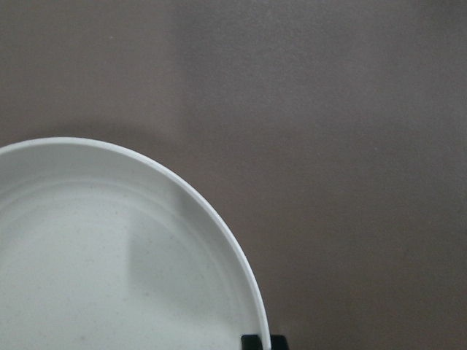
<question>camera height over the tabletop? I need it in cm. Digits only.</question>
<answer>18.1</answer>
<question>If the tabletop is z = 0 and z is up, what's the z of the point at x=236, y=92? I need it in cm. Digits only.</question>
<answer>0.0</answer>
